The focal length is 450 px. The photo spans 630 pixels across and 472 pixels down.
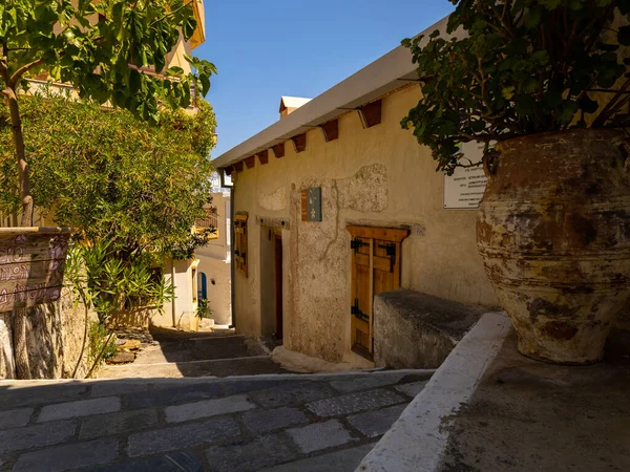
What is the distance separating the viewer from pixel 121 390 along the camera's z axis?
237 centimetres

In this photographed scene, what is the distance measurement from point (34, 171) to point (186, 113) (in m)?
4.96

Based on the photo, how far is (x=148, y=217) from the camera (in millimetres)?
8469

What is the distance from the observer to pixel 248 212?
29.5ft

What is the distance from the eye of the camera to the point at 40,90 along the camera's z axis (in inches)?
386

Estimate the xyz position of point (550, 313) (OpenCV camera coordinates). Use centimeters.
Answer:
(86, 28, 162)

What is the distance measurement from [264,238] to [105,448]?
6.47m

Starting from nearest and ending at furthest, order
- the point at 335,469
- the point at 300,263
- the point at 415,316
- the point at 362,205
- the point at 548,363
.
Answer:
1. the point at 335,469
2. the point at 548,363
3. the point at 415,316
4. the point at 362,205
5. the point at 300,263

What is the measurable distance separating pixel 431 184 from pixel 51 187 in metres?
7.14

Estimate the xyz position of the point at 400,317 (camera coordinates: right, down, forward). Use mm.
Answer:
(582, 554, 3039)

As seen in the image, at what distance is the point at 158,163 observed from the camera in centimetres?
869

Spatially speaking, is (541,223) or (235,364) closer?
(541,223)

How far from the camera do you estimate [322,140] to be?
5.30 m

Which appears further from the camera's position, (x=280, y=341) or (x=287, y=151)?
(x=280, y=341)

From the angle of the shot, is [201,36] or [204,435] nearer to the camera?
[204,435]

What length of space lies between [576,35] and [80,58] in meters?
2.74

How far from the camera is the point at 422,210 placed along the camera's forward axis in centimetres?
359

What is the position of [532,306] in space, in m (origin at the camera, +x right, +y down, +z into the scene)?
(0.81, 0.26, 1.66)

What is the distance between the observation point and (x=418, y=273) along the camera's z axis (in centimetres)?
366

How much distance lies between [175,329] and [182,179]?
4.65m

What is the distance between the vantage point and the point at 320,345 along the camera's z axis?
541cm

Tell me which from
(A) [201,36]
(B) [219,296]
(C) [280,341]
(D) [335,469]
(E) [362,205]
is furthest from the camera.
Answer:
(B) [219,296]

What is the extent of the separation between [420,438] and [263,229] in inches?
277
